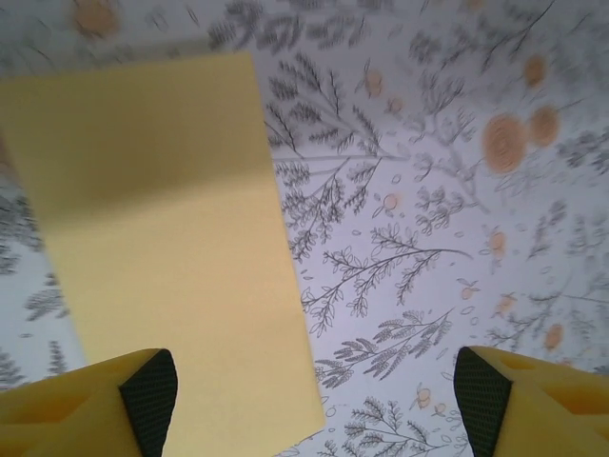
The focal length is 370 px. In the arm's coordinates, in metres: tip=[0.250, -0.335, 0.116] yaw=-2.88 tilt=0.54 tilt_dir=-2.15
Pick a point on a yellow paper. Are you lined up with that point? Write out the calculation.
Yellow paper: pixel (171, 276)
Where the gripper would land: (230, 279)
Offset right in the image: about -0.028 m
Offset up in the image: about 0.004 m
Image right, in the arm's axes = (cos(yaw), sin(yaw)) = (cos(-2.88), sin(-2.88)) = (-0.966, -0.259)
Image up, in the arm's axes = (-sin(yaw), cos(yaw)) = (0.259, -0.966)
Move = offset right * image right + offset up * image up = -0.028 * (-0.966, -0.259) + 0.004 * (0.259, -0.966) = (0.028, 0.003) m
Goal = tip + move = (0.250, -0.335) + (0.028, 0.003) = (0.278, -0.332) m
Length of the move = sqrt(0.028^2 + 0.003^2) = 0.028 m
Lined up (within 0.02 m)? 0.028 >= 0.02, so no
